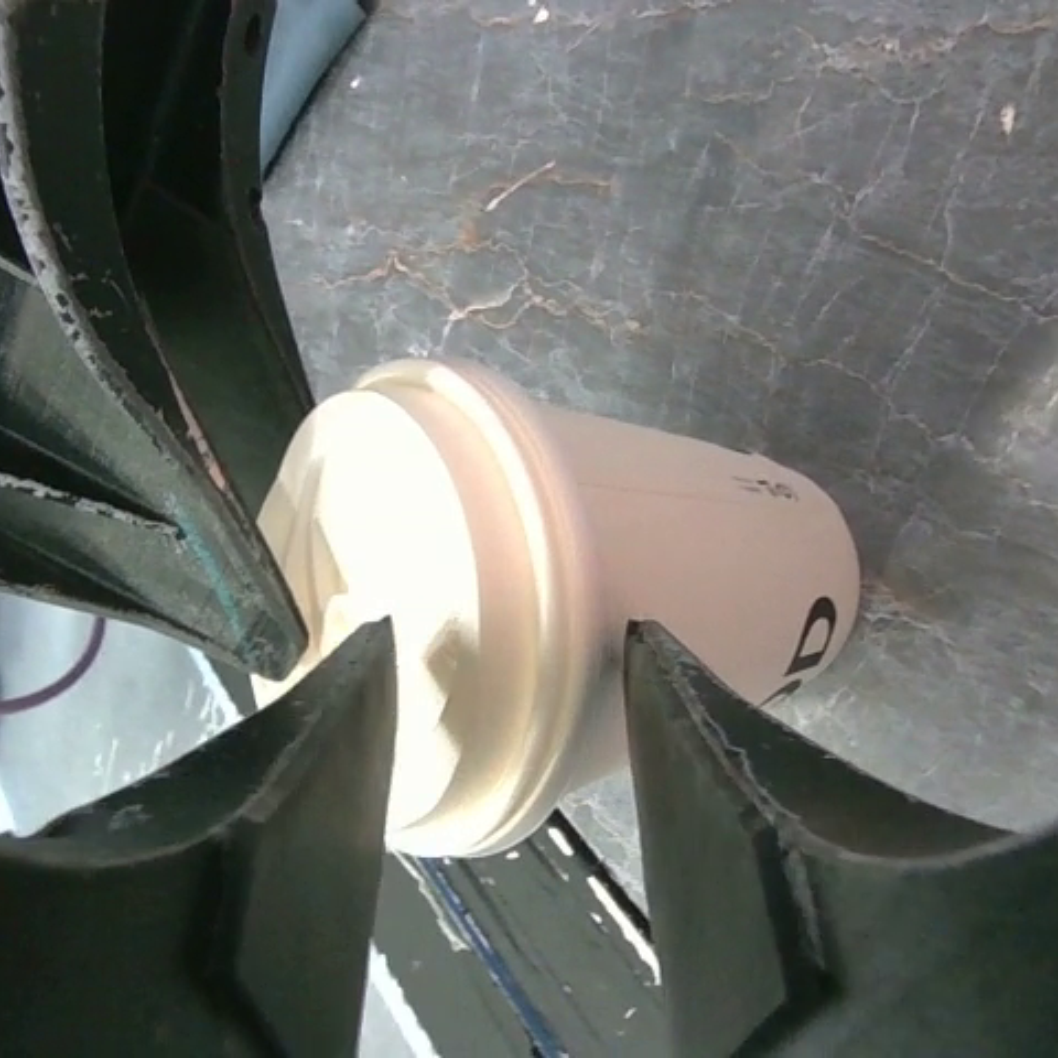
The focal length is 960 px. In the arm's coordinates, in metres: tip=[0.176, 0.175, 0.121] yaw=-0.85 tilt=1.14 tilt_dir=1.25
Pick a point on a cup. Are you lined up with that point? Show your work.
Cup: pixel (514, 523)
Going straight down, the gripper lands at: (509, 639)
Offset right in the picture ≈ 0.003 m
Offset up in the picture ≈ 0.019 m
Picture right, in the arm's axes = (cos(yaw), sin(yaw)) = (cos(-0.85), sin(-0.85)) = (0.660, -0.751)
Picture up, in the arm's axes = (-sin(yaw), cos(yaw)) = (0.751, 0.660)
Move = offset right × picture right + offset up × picture up = 0.003 × (0.660, -0.751) + 0.019 × (0.751, 0.660) = (0.016, 0.010) m
Goal = tip + move = (0.176, 0.175) + (0.016, 0.010) = (0.192, 0.185) m
Distance to move = √(0.016² + 0.010²) = 0.019 m
Lined up (within 0.02 m)? 0.019 < 0.02, so yes
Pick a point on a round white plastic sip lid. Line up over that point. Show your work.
Round white plastic sip lid: pixel (424, 519)
Going straight down, the gripper lands at: (509, 639)
Offset right in the picture ≈ -0.011 m
Offset up in the picture ≈ 0.019 m
Picture right, in the arm's axes = (cos(yaw), sin(yaw)) = (cos(-0.85), sin(-0.85)) = (0.660, -0.751)
Picture up, in the arm's axes = (-sin(yaw), cos(yaw)) = (0.751, 0.660)
Move = offset right × picture right + offset up × picture up = -0.011 × (0.660, -0.751) + 0.019 × (0.751, 0.660) = (0.007, 0.021) m
Goal = tip + move = (0.176, 0.175) + (0.007, 0.021) = (0.183, 0.196) m
Distance to move = √(0.007² + 0.021²) = 0.022 m
Lined up before the move (within 0.02 m)? 0.022 ≥ 0.02, so no
